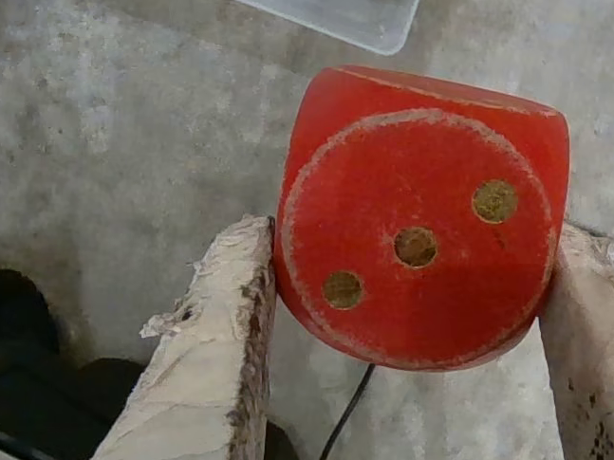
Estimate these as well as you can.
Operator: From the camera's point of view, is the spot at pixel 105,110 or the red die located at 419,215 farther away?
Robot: The spot at pixel 105,110
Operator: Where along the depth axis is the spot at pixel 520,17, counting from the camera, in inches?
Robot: Approximately 17.3 in
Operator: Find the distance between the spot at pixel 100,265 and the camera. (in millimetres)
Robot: Approximately 533 mm
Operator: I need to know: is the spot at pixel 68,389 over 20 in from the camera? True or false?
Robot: False
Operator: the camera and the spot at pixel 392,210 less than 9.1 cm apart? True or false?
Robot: False
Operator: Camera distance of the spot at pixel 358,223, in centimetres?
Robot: Approximately 12.5 cm
